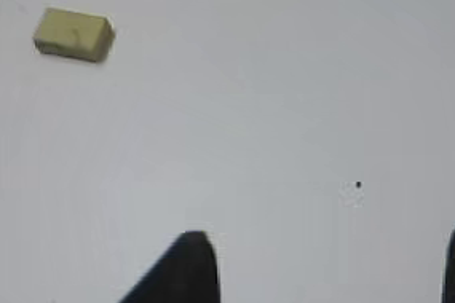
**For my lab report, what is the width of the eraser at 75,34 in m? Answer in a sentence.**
The breadth of the eraser at 75,34 is about 0.023 m.

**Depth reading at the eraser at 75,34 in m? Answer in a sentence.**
By my estimate, the eraser at 75,34 is 0.385 m from the camera.

